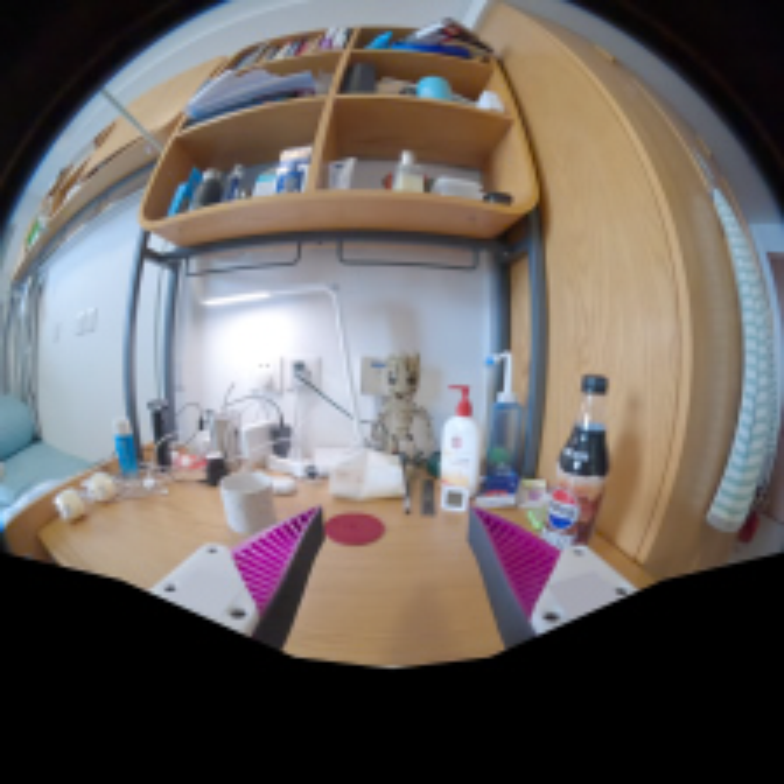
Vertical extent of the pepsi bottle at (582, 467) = 0.232 m
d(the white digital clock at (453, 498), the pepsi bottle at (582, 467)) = 0.264 m
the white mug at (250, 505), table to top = 0.070 m
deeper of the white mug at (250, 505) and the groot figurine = The groot figurine
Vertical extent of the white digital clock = 0.032 m
